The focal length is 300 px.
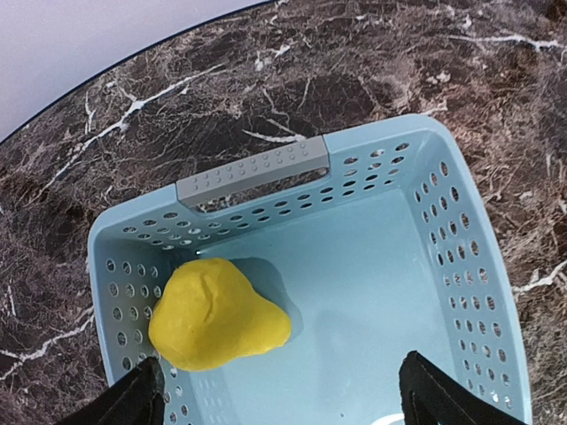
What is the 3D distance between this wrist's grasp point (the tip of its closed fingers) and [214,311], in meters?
0.07

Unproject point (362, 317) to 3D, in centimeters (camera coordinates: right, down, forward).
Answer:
(6.0, 7.1, 19.5)

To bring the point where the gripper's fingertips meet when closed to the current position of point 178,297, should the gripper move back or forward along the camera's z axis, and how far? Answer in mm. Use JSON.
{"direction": "forward", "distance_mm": 62}

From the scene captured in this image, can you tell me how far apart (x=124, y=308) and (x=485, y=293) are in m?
0.20

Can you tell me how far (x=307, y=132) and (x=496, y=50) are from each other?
239mm

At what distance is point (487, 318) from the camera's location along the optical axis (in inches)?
4.95

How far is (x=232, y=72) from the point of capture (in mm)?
272

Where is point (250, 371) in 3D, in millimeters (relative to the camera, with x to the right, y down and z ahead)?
(-18, 113, 197)

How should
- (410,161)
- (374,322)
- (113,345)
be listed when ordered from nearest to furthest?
1. (113,345)
2. (410,161)
3. (374,322)

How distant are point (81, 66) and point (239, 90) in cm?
24.8

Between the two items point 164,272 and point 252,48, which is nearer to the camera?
point 164,272

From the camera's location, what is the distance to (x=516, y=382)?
100 mm

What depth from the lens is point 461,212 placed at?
138 mm

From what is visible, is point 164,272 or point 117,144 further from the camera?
point 117,144

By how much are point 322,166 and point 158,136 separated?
184mm

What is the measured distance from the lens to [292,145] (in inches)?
5.74

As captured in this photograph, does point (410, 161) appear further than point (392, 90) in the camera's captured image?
No

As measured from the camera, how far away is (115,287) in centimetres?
15.7

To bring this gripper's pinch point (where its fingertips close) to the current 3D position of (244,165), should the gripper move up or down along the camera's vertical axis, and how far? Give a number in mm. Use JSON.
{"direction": "up", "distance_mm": 78}

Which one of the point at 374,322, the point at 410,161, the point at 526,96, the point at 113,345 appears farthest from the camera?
the point at 526,96

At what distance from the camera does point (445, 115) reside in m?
0.23

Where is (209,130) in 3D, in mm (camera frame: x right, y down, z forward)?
(-59, -73, 258)

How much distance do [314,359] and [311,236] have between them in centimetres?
8.7

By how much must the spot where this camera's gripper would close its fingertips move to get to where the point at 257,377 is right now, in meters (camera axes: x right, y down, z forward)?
(-0.016, 0.063, 0.103)

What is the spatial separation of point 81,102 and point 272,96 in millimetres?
247

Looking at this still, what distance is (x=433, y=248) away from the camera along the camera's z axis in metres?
0.19

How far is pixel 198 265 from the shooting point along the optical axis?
16.9cm
